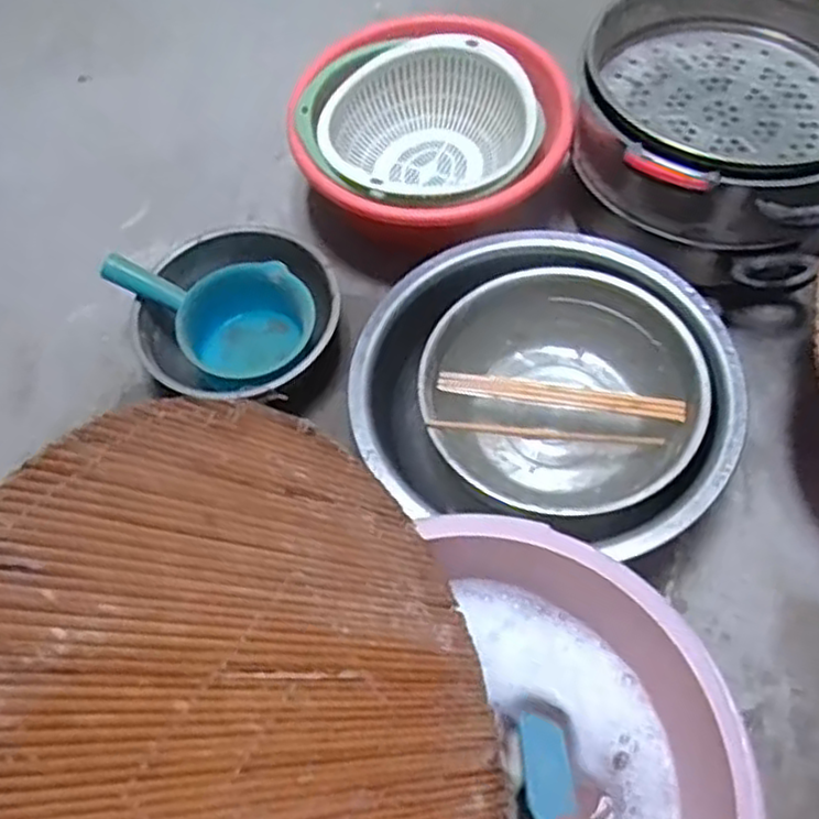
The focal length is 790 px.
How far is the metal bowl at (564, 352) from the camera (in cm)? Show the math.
Endpoints: (418, 392), (711, 392)
Real span ≈ 28.9 cm
Apparent span = 711 - 418 = 293 px
Depth = focal length * real span / apparent span = 790 * 28.9 / 293 = 77.9 cm
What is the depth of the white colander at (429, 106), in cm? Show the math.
Endpoints: (318, 120), (543, 120)
Real span ≈ 26.7 cm
Apparent span = 543 - 318 = 225 px
Depth = focal length * real span / apparent span = 790 * 26.7 / 225 = 93.7 cm
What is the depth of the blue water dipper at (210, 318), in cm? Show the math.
Endpoints: (104, 279), (308, 288)
Real span ≈ 22.0 cm
Apparent span = sqrt((308 - 104)^2 + (288 - 279)^2) = 204 px
Depth = focal length * real span / apparent span = 790 * 22.0 / 204 = 85.2 cm
